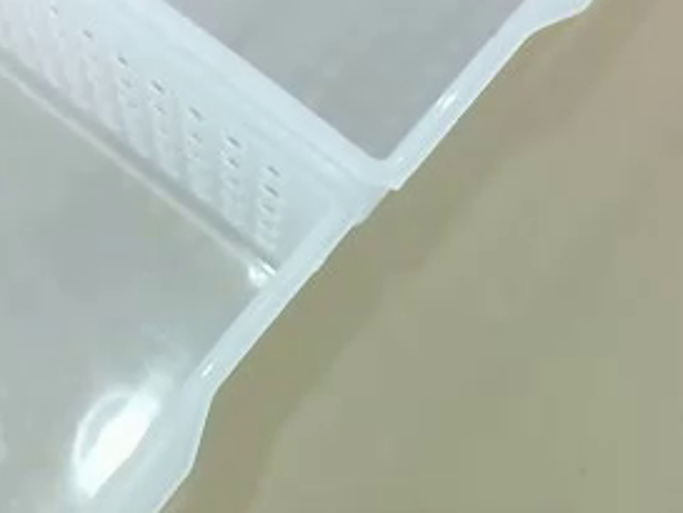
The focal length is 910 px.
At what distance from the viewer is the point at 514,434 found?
26.1 cm

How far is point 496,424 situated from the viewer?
262 millimetres

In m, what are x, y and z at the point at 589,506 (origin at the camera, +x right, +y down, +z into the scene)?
(0.074, 0.074, 0.257)

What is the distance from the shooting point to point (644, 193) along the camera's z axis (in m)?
0.285

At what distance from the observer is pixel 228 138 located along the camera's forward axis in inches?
8.67

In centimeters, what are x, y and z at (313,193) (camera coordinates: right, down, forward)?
(-0.6, -1.5, 21.1)

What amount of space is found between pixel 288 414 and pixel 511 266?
0.081 m

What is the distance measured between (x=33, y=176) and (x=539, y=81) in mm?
164

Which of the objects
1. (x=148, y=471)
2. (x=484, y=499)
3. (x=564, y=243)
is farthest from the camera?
(x=564, y=243)

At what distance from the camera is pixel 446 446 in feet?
0.850

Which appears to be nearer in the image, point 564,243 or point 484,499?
point 484,499

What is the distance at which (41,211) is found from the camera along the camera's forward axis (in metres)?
0.268

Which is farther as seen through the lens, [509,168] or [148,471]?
[509,168]

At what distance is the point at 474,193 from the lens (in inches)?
11.04

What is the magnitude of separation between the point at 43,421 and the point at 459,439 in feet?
0.399

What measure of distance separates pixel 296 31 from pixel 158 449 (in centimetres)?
15.6

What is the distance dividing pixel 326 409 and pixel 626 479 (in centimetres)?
9.4

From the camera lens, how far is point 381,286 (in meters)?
0.271

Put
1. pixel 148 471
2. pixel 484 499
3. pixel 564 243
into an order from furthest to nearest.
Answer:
pixel 564 243
pixel 484 499
pixel 148 471

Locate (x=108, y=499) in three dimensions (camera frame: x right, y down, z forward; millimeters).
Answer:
(-49, 49, 179)

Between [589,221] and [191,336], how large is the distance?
0.128 meters

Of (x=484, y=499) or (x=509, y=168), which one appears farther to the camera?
(x=509, y=168)

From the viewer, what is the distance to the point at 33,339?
0.258 meters
